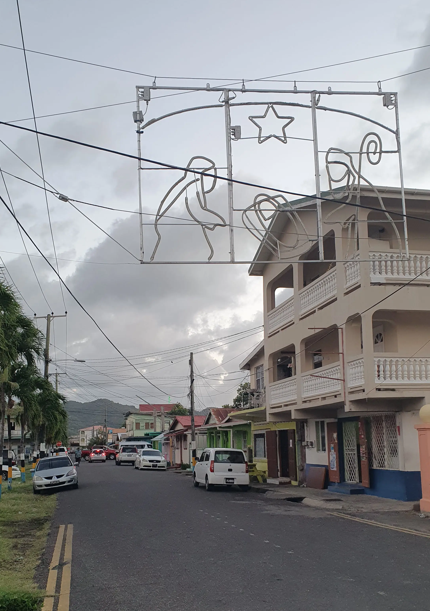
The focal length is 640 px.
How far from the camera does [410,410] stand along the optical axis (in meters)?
19.3

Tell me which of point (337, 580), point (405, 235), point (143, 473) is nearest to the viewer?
point (337, 580)

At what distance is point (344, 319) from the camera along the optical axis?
21.0m

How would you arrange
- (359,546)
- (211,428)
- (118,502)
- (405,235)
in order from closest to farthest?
(359,546) → (405,235) → (118,502) → (211,428)

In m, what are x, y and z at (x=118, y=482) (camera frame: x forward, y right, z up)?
(28.81, -4.35, -8.02)

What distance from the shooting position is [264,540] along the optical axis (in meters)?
11.3

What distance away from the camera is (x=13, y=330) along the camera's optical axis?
21582mm

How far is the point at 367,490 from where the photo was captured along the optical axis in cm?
2118

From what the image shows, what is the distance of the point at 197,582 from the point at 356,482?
15.7m

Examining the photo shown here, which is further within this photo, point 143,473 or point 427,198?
point 143,473

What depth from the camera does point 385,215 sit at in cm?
1983

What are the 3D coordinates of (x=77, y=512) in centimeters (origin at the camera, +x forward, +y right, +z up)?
(1672, -362, -544)

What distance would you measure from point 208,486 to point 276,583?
17466mm

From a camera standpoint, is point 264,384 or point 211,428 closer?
point 264,384

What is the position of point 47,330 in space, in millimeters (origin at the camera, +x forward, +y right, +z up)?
(41619, -10934, -1632)

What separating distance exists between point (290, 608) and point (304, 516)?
30.7 feet

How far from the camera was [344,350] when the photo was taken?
2073cm

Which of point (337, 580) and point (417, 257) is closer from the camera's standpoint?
point (337, 580)

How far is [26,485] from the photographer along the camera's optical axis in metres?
29.1

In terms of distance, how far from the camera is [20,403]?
30.9m

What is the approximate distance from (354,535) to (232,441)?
30516 mm

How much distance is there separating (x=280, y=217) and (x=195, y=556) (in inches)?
732

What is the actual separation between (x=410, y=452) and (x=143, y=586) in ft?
43.4
